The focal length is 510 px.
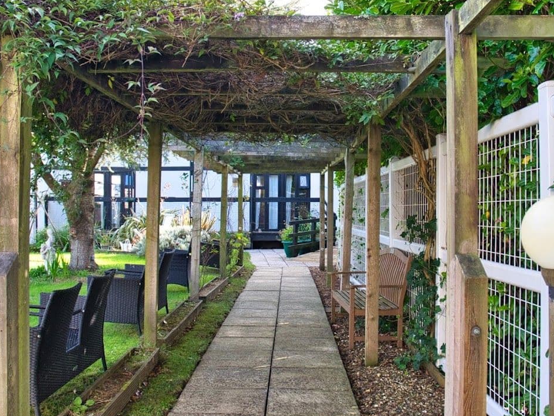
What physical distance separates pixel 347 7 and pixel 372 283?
2.49m

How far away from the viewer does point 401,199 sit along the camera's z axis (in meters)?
5.82

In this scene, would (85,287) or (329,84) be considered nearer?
(329,84)

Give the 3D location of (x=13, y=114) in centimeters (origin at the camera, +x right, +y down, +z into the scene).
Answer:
(-122, -44, 242)

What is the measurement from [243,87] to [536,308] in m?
2.21

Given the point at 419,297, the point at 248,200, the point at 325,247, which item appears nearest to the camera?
the point at 419,297

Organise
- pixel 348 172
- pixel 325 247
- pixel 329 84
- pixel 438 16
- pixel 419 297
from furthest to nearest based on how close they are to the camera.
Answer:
pixel 325 247, pixel 348 172, pixel 419 297, pixel 329 84, pixel 438 16

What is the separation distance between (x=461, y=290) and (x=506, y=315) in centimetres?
113

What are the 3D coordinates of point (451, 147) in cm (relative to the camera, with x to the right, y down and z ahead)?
(76, -27, 223)

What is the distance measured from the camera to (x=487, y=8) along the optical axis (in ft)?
6.38

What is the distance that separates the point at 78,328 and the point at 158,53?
2.17 m

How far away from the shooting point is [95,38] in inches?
94.6

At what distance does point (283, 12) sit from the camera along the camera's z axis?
9.12ft

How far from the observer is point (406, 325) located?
5.19 meters

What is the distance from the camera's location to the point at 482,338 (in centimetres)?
212

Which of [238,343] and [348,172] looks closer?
[238,343]

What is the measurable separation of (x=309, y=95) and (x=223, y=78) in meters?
0.71

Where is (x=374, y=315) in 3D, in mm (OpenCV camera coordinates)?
(838, 919, 4410)

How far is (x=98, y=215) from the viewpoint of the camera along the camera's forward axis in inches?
699

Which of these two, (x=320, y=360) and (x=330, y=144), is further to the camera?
(x=330, y=144)

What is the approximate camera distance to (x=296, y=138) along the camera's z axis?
6079 millimetres

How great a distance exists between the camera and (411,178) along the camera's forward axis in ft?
17.7

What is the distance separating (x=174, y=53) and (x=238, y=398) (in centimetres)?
236
